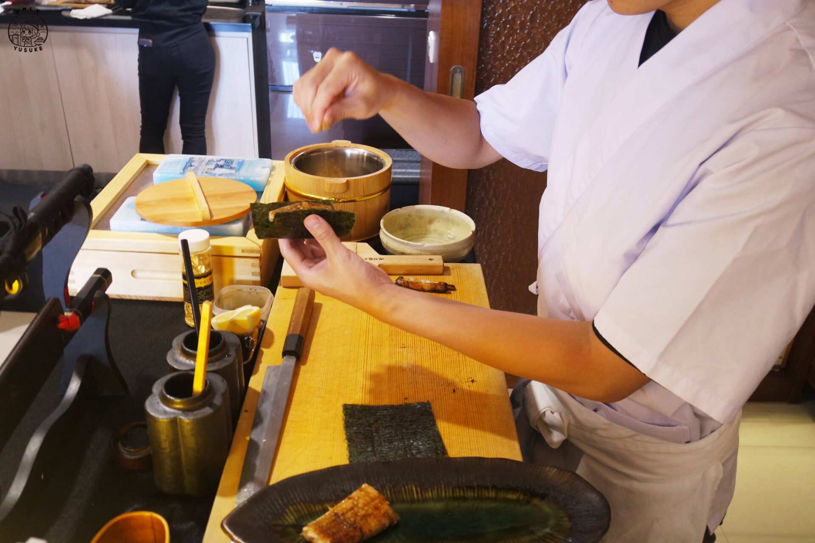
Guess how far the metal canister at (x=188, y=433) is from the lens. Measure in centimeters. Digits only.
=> 117
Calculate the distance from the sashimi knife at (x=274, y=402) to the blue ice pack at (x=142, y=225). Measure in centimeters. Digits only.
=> 47
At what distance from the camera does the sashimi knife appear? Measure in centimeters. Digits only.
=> 132
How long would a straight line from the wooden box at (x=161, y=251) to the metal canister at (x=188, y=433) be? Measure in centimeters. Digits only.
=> 50
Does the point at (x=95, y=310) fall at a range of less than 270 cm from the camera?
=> yes
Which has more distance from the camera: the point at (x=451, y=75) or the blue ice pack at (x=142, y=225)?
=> point at (x=451, y=75)
